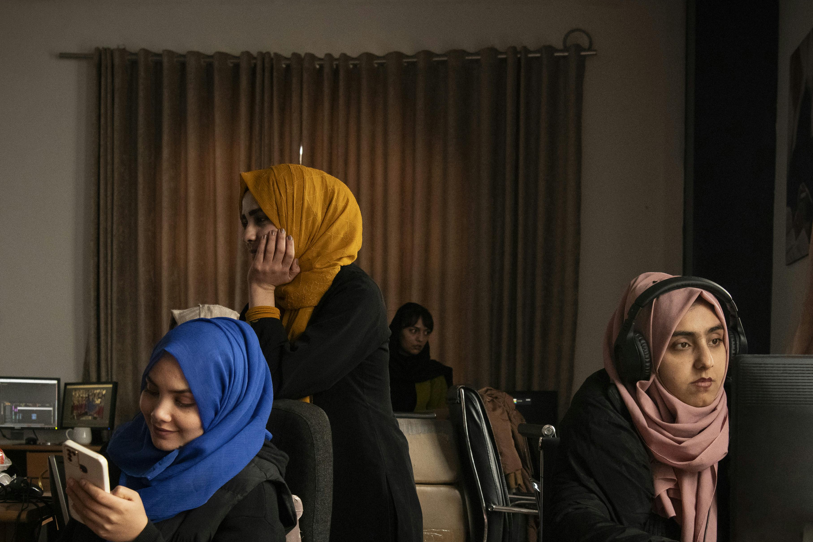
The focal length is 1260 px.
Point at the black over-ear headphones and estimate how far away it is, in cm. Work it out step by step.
Position in the image: (640, 347)
Edges: (613, 353), (733, 299)
Span in pixels = sqrt((733 - 613)^2 + (353 - 299)^2) = 132 px
Physical span: about 21.2 cm
Depth = focal length * physical span / span in pixels = 1260 * 21.2 / 132 = 202.4 cm
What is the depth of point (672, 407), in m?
2.055
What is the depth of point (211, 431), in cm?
188.5
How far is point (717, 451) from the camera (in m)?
2.008
